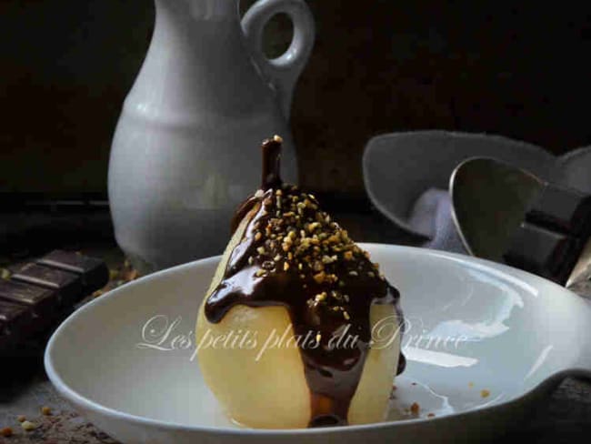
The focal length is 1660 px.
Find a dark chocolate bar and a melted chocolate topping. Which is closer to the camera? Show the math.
Dark chocolate bar: at (543, 251), depth ≈ 67.3 cm
Melted chocolate topping: at (305, 287), depth ≈ 55.2 cm
Depths: 55.2 < 67.3
Closer: melted chocolate topping
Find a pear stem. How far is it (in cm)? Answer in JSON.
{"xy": [271, 163], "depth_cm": 57.4}
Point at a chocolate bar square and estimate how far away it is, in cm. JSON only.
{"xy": [51, 280], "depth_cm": 66.9}
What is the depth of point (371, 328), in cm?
55.5
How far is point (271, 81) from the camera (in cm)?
73.7
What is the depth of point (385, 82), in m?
0.87
